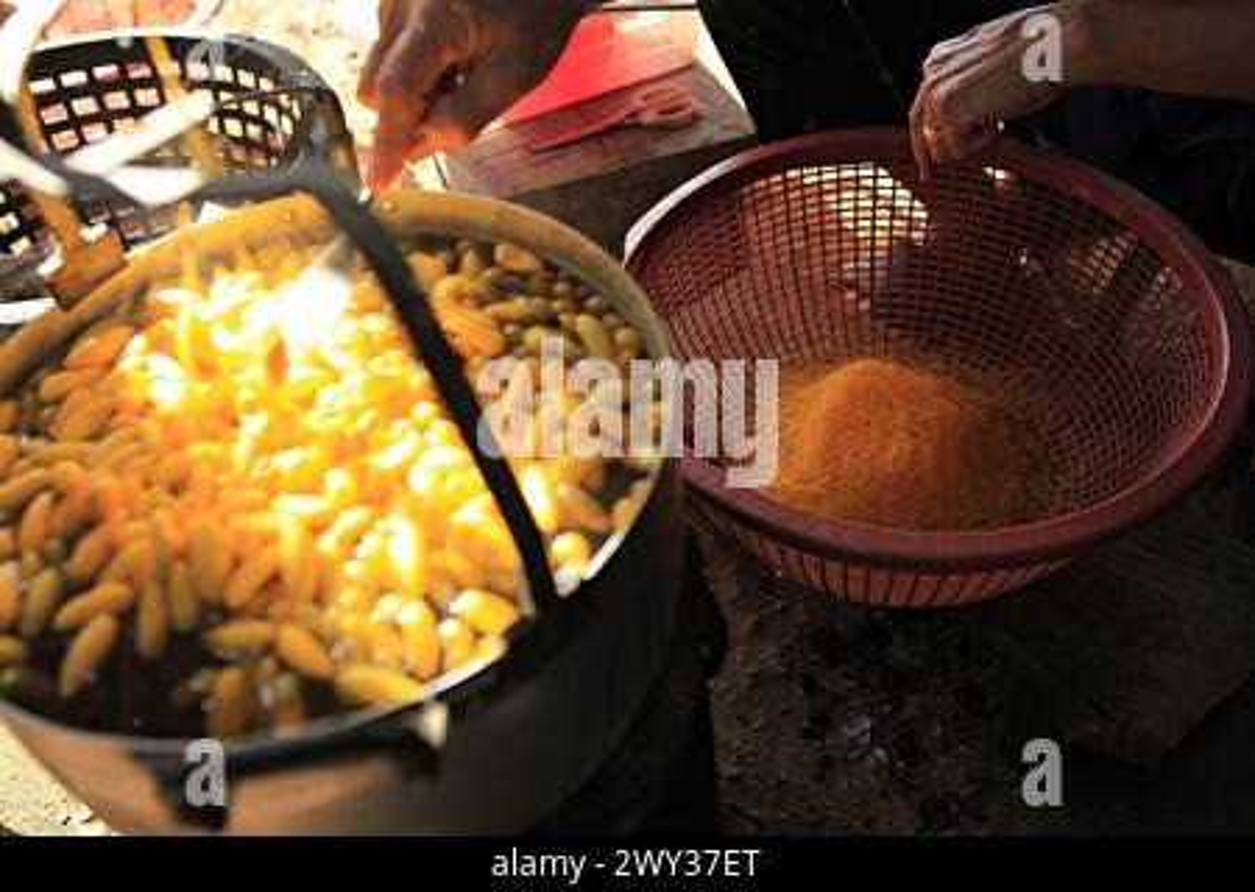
lens-to-metal utensil near (634, 115) distance (inches):
73.1
the surface at (366, 489) distance from lens (inches):
44.5
the surface at (548, 692) camera distance (inches):
41.9
the surface at (425, 617) z-depth (inches):
42.7
depth at the surface at (690, 268) (inches):
59.8
3D distance between the metal utensil near (634, 115) and the surface at (690, 268) (inches):
15.3
